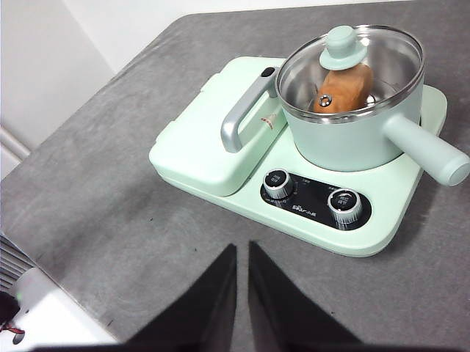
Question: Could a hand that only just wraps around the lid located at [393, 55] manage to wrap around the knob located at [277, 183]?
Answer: yes

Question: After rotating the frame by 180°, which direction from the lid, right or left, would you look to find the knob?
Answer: right

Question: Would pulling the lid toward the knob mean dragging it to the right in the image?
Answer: no

